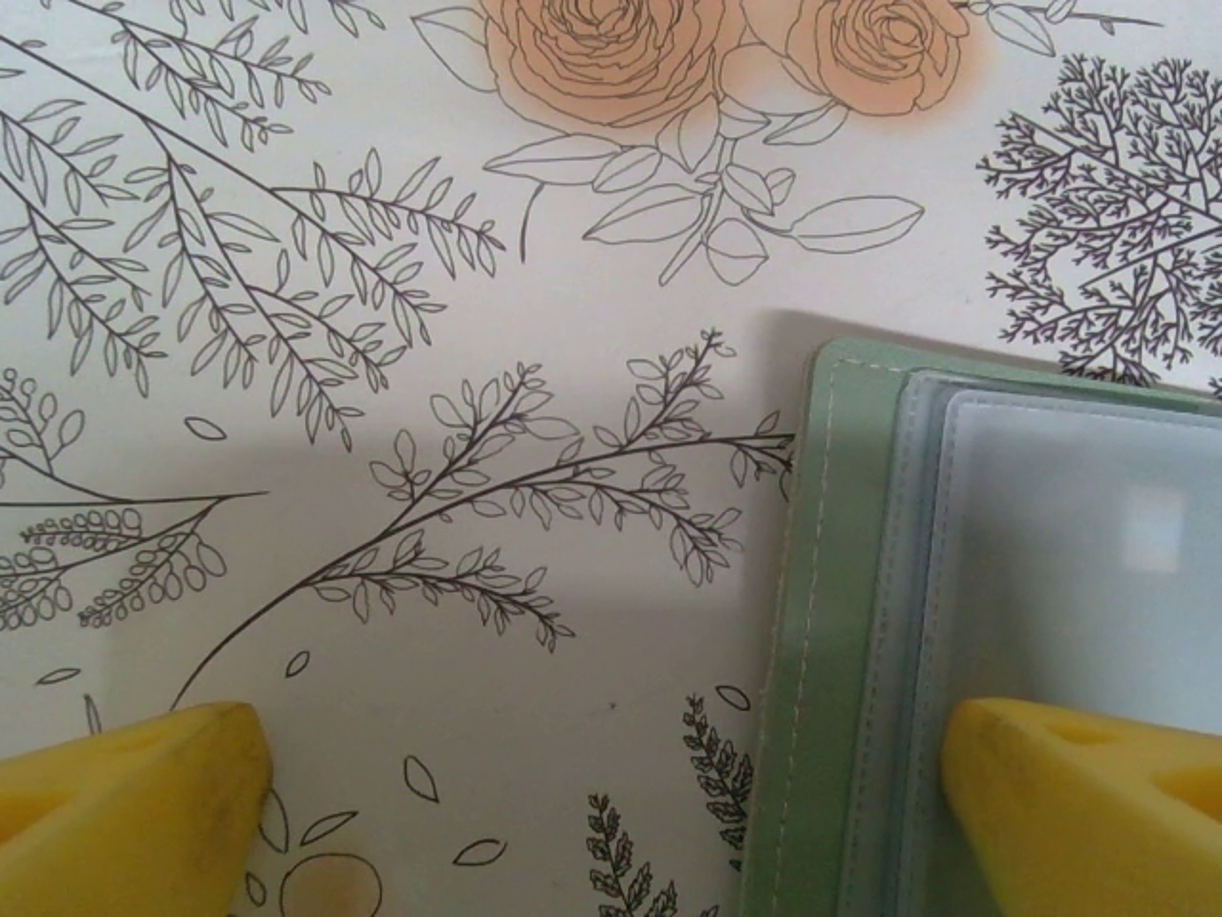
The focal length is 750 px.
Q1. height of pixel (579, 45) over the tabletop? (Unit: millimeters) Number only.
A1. 0

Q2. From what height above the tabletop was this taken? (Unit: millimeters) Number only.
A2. 103

